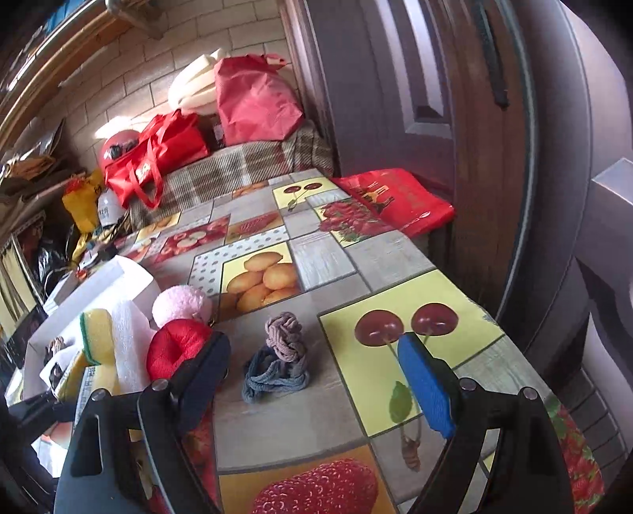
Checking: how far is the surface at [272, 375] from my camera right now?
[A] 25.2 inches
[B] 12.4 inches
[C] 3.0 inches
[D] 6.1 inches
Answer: [D] 6.1 inches
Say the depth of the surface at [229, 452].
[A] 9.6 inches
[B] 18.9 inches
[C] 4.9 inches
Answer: [C] 4.9 inches
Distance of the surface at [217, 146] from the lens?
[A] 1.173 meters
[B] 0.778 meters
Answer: [B] 0.778 meters
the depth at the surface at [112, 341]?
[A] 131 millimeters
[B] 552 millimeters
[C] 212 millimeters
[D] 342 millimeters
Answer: [A] 131 millimeters
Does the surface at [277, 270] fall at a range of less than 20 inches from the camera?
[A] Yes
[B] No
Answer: [A] Yes
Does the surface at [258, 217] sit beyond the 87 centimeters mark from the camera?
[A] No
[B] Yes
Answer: [A] No
